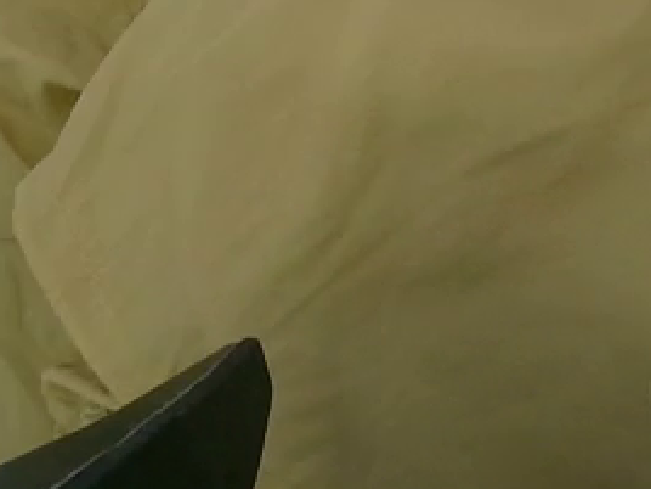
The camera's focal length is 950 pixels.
[request] Where along the depth axis is the spot at pixel (292, 62), counting from the camera? Answer in mm. Reply in plain English.
[reply] Depth: 194 millimetres.
[request] Estimate the true distance between the spot at pixel (137, 105) and the spot at pixel (205, 15). Answer in mm. Reply in plain English.
[reply] 24 millimetres or so.
[request] Who's closer to the camera, the spot at pixel (78, 144) or the spot at pixel (593, 186)? Reply in plain English.
[reply] The spot at pixel (593, 186).
[request] Please determine whether the spot at pixel (137, 105) is closer to the camera than the spot at pixel (572, 142). (yes/no)
[reply] No
[request] Based on this photo, what's the distance between the spot at pixel (78, 144) and the spot at pixel (445, 334)? Answer in mm. Reply in plain English.
[reply] Around 89 millimetres, point to point.
[request] From the camera, how far is the spot at pixel (445, 334)? Answer in mm. Reply in plain English.
[reply] Somewhere near 186 millimetres.
[request] Compute the depth of the spot at pixel (205, 15) in camera coordinates. Answer in mm. Reply in plain English.
[reply] Roughly 207 millimetres from the viewpoint.
[request] How far is the spot at pixel (593, 186) away from the spot at pixel (572, 142)? Answer in mm. Reply in plain English.
[reply] The distance is about 10 millimetres.
